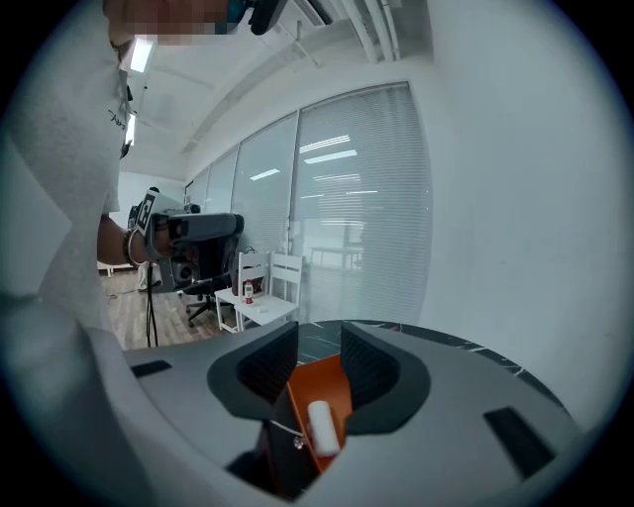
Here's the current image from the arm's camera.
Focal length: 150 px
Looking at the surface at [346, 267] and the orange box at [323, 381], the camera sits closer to the orange box at [323, 381].
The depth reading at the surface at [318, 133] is 114.6 cm.
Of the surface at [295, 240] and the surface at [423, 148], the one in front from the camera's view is the surface at [423, 148].
